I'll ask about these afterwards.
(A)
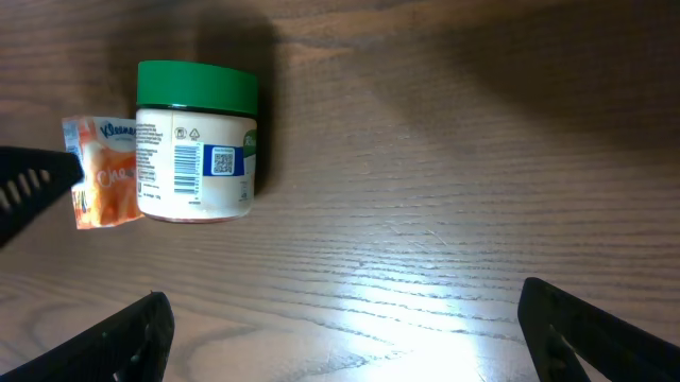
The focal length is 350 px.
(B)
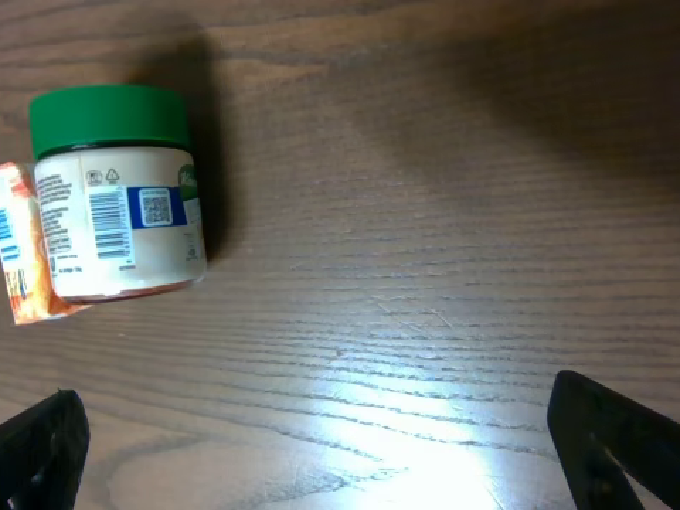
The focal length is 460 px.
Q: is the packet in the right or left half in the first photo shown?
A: left
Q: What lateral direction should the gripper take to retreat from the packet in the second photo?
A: right
